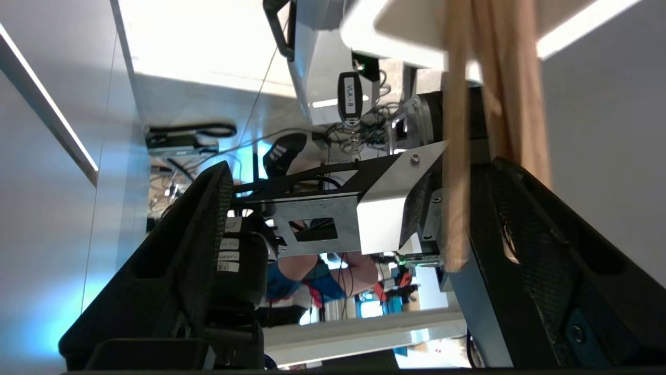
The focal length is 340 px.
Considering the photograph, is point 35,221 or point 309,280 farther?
point 309,280

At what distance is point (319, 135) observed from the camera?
4.786 feet

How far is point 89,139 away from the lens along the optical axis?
22.07 inches

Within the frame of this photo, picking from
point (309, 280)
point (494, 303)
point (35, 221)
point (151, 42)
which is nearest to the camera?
point (494, 303)

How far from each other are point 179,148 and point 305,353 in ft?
2.977

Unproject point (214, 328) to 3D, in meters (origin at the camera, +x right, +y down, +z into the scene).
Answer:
(-0.114, 0.133, 0.330)

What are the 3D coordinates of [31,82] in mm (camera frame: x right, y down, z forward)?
(-318, -118, 358)

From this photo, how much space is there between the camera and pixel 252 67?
0.986 metres

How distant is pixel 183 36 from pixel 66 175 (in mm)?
523

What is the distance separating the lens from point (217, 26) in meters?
0.823

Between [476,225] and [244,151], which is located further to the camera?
[244,151]

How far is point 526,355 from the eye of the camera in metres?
0.249

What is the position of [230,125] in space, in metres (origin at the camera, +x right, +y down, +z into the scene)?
(-0.388, -0.261, 1.311)

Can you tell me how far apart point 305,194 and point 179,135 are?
1136 millimetres

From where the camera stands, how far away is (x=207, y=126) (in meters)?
1.308

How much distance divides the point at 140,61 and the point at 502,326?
3.352 feet

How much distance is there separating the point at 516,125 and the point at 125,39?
97.1cm

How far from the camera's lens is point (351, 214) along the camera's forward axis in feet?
1.232

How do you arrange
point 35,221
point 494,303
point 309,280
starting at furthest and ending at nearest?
1. point 309,280
2. point 35,221
3. point 494,303

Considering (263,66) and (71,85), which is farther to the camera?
(263,66)

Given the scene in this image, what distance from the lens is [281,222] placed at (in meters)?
0.389

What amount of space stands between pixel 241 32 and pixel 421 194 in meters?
0.703

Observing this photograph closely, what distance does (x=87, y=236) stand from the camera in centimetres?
55.7
